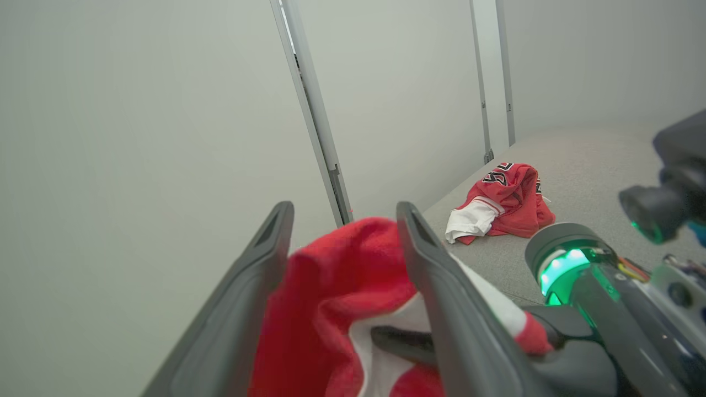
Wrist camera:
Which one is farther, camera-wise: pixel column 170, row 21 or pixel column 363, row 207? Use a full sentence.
For pixel column 170, row 21 versus pixel column 363, row 207, the deeper object is pixel column 363, row 207.
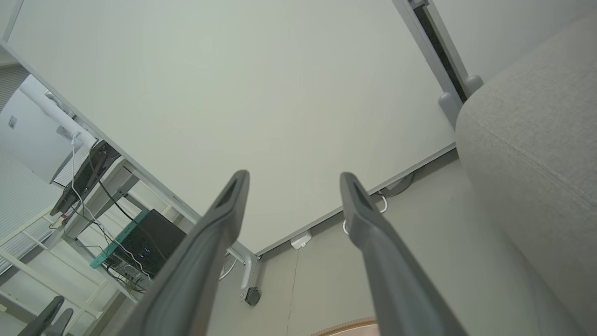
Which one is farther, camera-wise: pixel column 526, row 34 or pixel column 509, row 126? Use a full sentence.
For pixel column 526, row 34 versus pixel column 509, row 126, the deeper object is pixel column 526, row 34.
